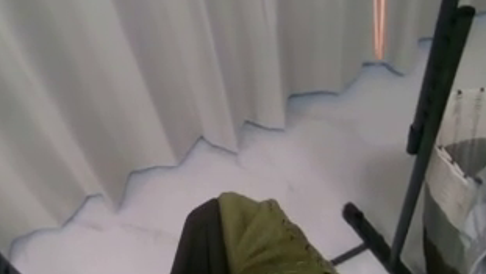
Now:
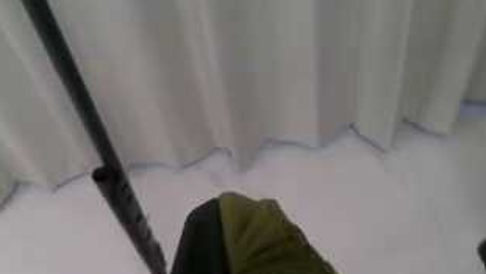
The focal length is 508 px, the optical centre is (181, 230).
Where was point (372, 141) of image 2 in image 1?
[225, 151]
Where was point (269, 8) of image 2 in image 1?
[92, 61]
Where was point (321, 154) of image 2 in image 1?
[185, 176]
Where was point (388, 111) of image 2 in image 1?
[228, 122]
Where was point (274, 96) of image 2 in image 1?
[124, 137]
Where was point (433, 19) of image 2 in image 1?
[236, 34]
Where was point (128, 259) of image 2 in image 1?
out of view
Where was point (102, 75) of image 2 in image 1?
out of view
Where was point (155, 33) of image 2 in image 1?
out of view
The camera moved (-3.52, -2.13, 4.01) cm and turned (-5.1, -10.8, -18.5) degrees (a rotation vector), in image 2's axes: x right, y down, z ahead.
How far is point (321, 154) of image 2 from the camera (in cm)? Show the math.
In image 1: (185, 176)
Lens distortion: small
Without the rotation = (185, 176) rotated by (5.1, 10.8, 18.5) degrees = (306, 149)
Parallax in x = 306 - 321 = -15 px
Pixels from centre = 306 - 181 = 125 px
Depth = (focal length * move right - pixels from centre * move ahead) / parallax = (508 * (-3.52) - 125 * 4.01) / (-15) = (-1788.16 - 501.25) / (-15) = -2289.41 / (-15) = 152.6 cm
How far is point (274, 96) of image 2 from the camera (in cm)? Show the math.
In image 1: (124, 137)
Lens distortion: small
Without the rotation = (124, 137) rotated by (5.1, 10.8, 18.5) degrees = (259, 92)
Parallax in x = 259 - 274 = -15 px
Pixels from centre = 259 - 181 = 78 px
Depth = (focal length * move right - pixels from centre * move ahead) / parallax = (508 * (-3.52) - 78 * 4.01) / (-15) = (-1788.16 - 312.78) / (-15) = -2100.94 / (-15) = 140.1 cm
